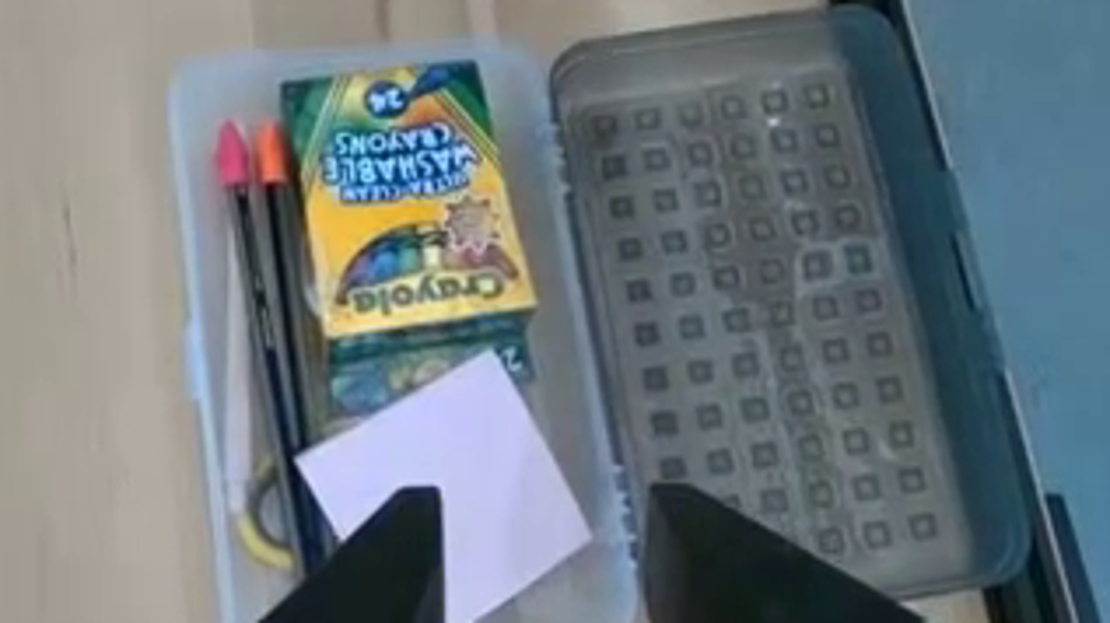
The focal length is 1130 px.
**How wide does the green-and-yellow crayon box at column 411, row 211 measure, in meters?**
About 0.070 m.

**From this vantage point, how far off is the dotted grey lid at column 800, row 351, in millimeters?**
About 424 mm.

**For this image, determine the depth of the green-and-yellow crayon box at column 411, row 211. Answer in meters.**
About 0.385 m.

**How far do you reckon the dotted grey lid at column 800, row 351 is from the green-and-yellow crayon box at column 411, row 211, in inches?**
About 6.2 in.

